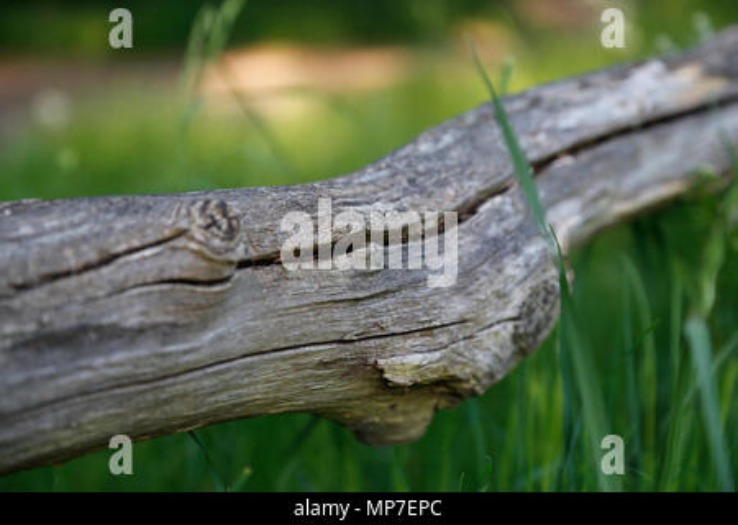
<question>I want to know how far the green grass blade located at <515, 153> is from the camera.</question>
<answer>approximately 0.541 m</answer>
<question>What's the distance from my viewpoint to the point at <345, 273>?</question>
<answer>approximately 0.564 m</answer>
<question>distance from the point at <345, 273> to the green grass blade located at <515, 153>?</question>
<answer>approximately 0.101 m</answer>
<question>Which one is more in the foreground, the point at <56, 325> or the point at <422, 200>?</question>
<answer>the point at <56, 325></answer>
